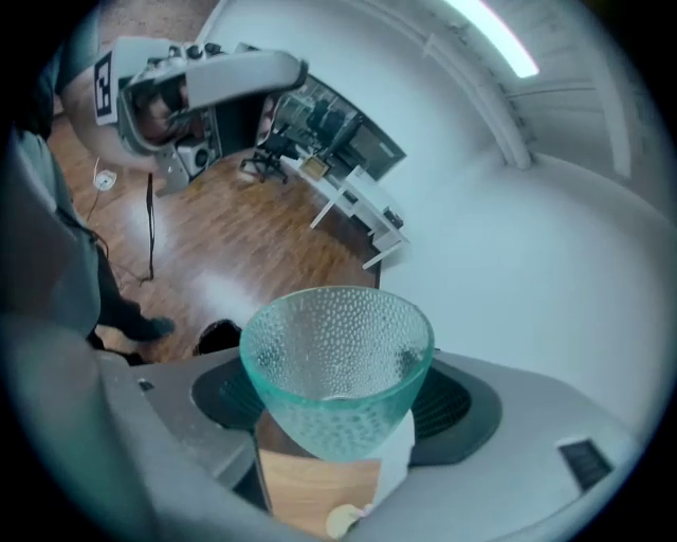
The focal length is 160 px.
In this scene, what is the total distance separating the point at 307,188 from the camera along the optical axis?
2.402 metres

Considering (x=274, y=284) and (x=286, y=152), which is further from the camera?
(x=286, y=152)

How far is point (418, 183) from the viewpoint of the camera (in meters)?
2.085

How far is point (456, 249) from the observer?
1336mm

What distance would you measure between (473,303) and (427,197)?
73.70 inches

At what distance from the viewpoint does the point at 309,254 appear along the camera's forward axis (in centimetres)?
170.1

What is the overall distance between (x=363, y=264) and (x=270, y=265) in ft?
4.221

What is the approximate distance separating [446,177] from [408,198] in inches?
25.77

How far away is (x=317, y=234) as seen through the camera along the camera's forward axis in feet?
6.453

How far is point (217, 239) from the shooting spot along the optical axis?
45.77 inches

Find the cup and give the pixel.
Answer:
[335,345]

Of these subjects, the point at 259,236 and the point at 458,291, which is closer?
the point at 458,291

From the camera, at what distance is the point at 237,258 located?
47.22 inches

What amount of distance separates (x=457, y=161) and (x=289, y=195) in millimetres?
2418

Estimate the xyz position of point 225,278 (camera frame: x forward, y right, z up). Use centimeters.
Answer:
(106.3, -83.1, -8.7)

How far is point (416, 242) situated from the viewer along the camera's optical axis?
196.3 cm

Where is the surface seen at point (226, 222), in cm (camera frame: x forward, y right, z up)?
(129.2, -101.8, 41.3)

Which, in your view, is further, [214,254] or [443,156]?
[443,156]
